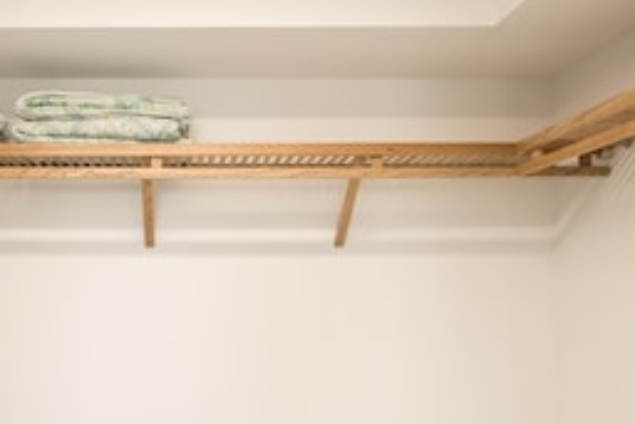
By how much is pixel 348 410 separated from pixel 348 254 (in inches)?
21.8

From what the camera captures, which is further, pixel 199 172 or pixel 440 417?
pixel 440 417

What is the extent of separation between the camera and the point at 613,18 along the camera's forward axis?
239 cm

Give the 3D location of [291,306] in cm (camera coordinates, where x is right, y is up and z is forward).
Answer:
(-10, -34, 262)

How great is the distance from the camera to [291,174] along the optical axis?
91.2 inches

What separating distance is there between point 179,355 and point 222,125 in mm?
827

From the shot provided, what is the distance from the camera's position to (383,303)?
2687mm

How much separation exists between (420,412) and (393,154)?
94 centimetres

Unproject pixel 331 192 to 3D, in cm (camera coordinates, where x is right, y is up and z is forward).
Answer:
(3, 6, 269)

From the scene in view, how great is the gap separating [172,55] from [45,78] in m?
0.48

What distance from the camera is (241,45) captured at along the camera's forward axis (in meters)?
2.36

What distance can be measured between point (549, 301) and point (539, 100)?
715mm

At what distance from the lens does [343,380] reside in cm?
263

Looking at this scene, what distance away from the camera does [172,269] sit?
2545 millimetres

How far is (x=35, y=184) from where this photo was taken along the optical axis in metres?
2.47

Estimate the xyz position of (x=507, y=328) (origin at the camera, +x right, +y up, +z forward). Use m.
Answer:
(0.65, -0.43, 2.77)

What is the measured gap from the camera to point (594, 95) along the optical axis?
2.65m

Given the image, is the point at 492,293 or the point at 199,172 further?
the point at 492,293

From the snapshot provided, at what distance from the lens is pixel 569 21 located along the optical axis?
7.82ft

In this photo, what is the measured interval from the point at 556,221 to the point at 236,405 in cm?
130

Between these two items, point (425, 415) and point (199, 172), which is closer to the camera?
point (199, 172)
